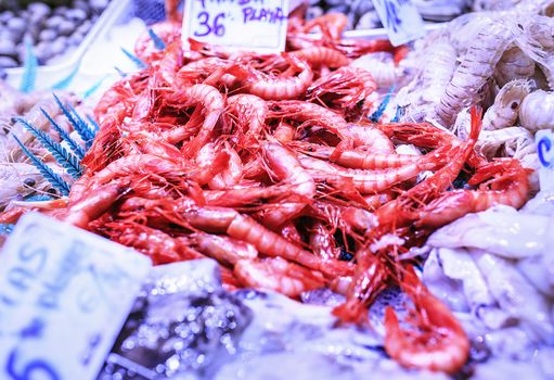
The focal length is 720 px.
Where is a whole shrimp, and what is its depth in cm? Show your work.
Pixel: (371, 176)
Edges: (311, 175), (442, 163)
Span in the image = sqrt((442 - 311)^2 + (175 - 163)^2) = 132 px
Actual span: about 9.1 cm
Depth = focal length * actual span / span in the image = 720 * 9.1 / 132 = 49.6 cm
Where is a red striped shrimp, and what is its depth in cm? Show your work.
Pixel: (255, 236)
Edges: (172, 207), (350, 273)
Span in the image = sqrt((350 - 172)^2 + (273 - 207)^2) = 190 px
Actual span: about 12.1 cm
Depth = focal length * actual span / span in the image = 720 * 12.1 / 190 = 45.9 cm
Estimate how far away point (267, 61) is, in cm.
64.9
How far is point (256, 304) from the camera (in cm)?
42.2
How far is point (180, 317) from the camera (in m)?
0.42
